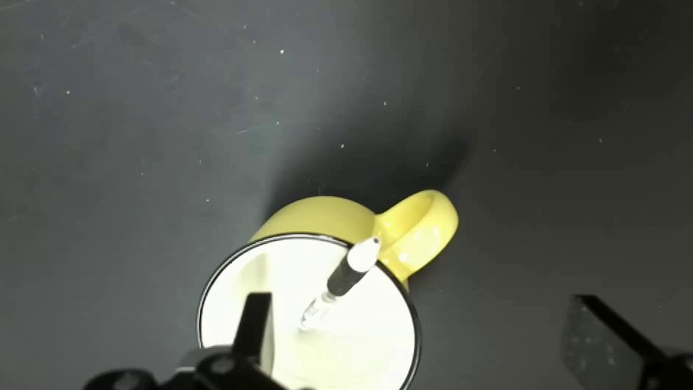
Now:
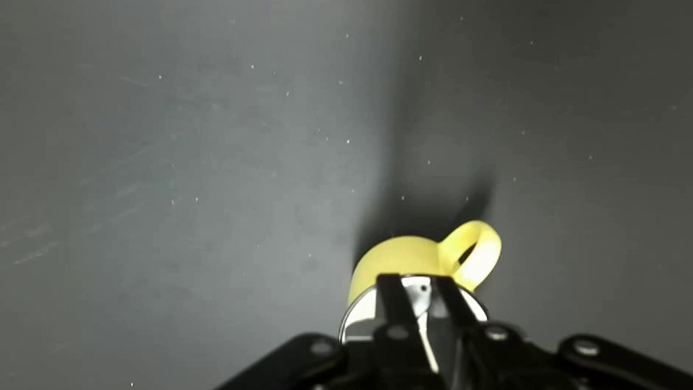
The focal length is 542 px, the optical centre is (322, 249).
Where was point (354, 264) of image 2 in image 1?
[261, 224]
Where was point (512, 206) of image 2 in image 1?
[483, 187]
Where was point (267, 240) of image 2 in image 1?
[155, 169]
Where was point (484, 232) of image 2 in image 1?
[436, 202]
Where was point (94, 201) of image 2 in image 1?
out of view
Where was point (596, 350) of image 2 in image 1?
on the gripper
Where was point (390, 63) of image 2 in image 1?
out of view
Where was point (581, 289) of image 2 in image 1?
[550, 315]
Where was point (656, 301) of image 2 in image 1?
hidden
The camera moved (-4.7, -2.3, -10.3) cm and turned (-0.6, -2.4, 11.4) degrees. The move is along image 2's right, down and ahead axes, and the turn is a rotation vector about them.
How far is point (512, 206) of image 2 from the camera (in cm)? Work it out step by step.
Match in image 1: (483, 187)
Lens distortion: small
Without the rotation = (483, 187) rotated by (0.6, 2.4, -11.4) degrees = (492, 147)
Shift in y = 147 - 206 = -59 px
Pixels from centre = 147 - 249 = -102 px
Depth = (focal length × move down - pixels from centre × move ahead) / shift = (542 × (-2.3) - (-102) × (-10.3)) / (-59) = (-1246.6 - 1050.6) / (-59) = -2297.2 / (-59) = 38.9 cm
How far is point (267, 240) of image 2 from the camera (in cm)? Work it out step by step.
Match in image 1: (155, 169)
Lens distortion: small
Without the rotation = (155, 169) rotated by (0.6, 2.4, -11.4) degrees = (166, 196)
Shift in x = 166 - 267 = -101 px
Pixels from centre = 166 - 322 = -156 px
Depth = (focal length × move right - pixels from centre × move ahead) / shift = (542 × (-4.7) - (-156) × (-10.3)) / (-101) = (-2547.4 - 1606.8) / (-101) = -4154.2 / (-101) = 41.1 cm
